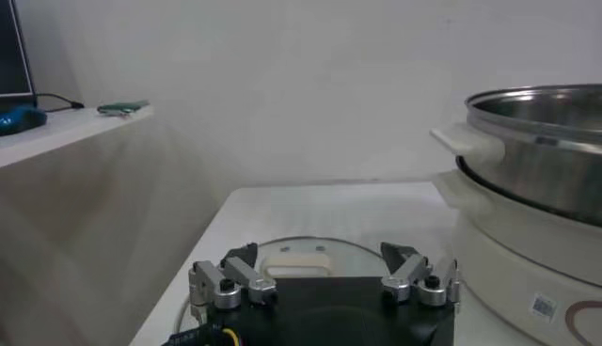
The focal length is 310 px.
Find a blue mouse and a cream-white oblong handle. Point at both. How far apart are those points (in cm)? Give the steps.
Blue mouse: at (25, 117), depth ≈ 41.1 cm
Cream-white oblong handle: at (473, 144), depth ≈ 28.9 cm
Gap in the image plane ≈ 53.6 cm
Depth gap = 41.1 − 28.9 = 12.2 cm
Total distance = √(gap in the image plane² + depth gap²) = √(53.6² + 12.2²) = 55.0 cm
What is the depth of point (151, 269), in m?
0.849
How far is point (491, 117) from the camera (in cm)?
29.0
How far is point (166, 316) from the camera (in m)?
0.371
